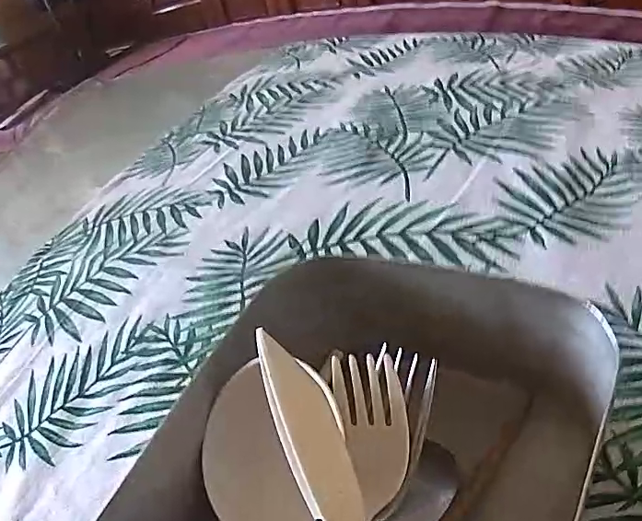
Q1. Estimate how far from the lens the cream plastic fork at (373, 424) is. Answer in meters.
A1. 0.162m

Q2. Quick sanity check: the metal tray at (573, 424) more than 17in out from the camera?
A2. nope

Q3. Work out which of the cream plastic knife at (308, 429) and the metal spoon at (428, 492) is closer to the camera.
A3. the cream plastic knife

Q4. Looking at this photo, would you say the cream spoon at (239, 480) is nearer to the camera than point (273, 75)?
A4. yep

